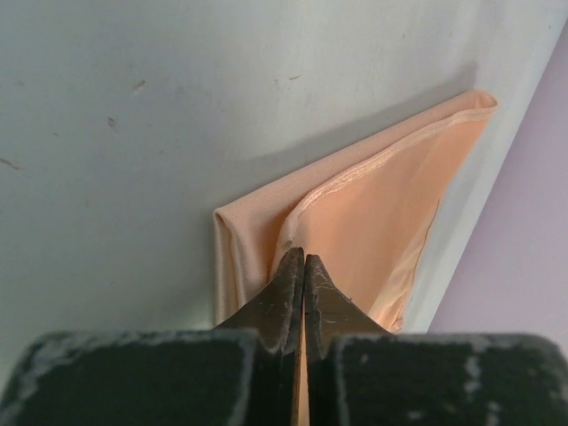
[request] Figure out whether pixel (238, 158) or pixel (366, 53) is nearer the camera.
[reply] Pixel (238, 158).
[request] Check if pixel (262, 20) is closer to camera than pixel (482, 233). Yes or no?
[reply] Yes.
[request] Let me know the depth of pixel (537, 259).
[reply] 66.2 centimetres.
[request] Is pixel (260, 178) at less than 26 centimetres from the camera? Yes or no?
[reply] Yes.
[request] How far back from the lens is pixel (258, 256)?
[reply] 12.0 centimetres.
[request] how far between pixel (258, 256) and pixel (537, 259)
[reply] 71.8 centimetres.
